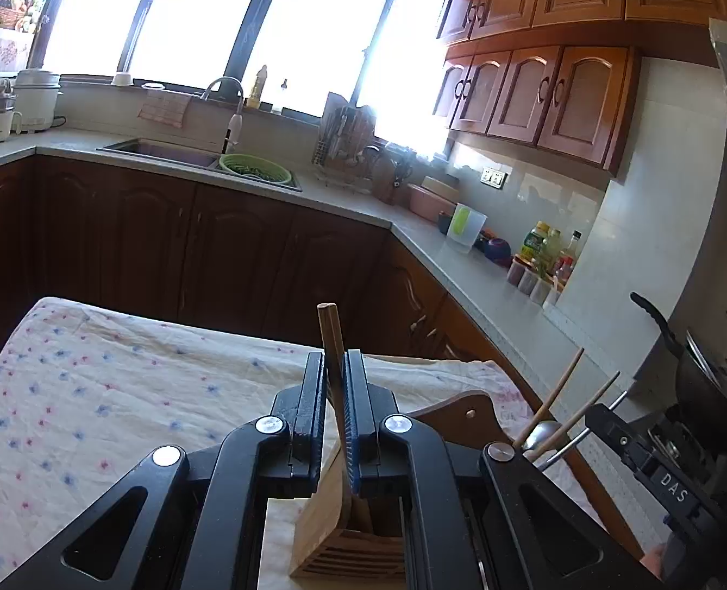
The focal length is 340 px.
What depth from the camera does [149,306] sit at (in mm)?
1134

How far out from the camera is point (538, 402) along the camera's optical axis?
1.745 feet

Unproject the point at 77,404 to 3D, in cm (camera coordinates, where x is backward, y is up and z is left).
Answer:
(-23.0, -11.7, 28.0)

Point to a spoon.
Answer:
[541,433]

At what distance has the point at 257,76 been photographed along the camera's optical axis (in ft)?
4.198

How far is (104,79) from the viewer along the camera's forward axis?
1093 mm

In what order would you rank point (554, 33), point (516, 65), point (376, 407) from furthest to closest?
point (516, 65), point (554, 33), point (376, 407)

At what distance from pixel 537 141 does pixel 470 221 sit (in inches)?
15.30

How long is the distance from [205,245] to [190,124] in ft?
2.287

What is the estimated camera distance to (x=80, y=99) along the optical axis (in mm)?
1019

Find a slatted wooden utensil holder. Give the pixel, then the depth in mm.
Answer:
[340,543], 153 mm

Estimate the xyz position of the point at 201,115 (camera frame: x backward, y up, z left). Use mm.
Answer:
(-1273, 838, 744)

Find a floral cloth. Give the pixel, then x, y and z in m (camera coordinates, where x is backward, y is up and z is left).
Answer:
(101, 398), at (-0.254, -0.112, 0.263)

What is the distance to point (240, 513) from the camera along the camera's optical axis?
0.158 feet

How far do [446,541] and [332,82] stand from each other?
191.6 centimetres

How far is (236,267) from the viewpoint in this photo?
1.163 metres

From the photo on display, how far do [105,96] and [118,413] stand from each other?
171.5 centimetres

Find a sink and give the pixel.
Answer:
[162, 151]

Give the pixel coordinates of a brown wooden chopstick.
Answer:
[331, 331]

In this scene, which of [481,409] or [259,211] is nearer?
[481,409]

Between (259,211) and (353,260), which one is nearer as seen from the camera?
(259,211)

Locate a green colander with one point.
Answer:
(256, 170)

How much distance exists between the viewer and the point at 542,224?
1.146 meters
